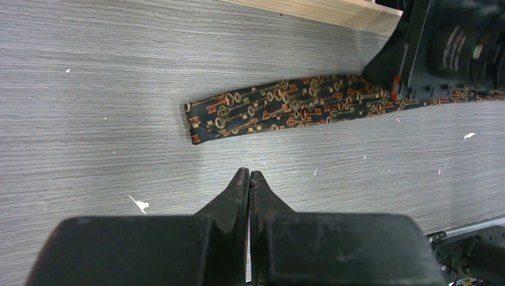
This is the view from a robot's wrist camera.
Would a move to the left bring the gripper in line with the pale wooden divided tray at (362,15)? no
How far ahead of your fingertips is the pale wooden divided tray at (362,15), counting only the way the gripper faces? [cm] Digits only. 19.7
